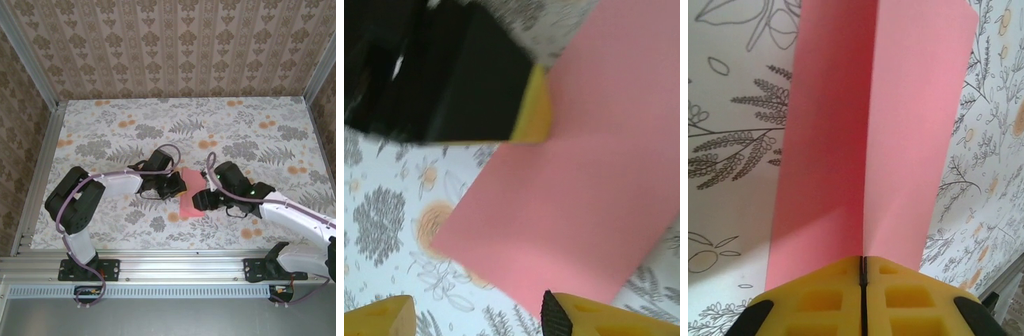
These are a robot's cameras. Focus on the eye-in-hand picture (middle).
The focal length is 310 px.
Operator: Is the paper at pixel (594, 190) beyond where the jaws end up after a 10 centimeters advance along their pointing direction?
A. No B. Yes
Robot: A
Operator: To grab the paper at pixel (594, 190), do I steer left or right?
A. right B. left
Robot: A
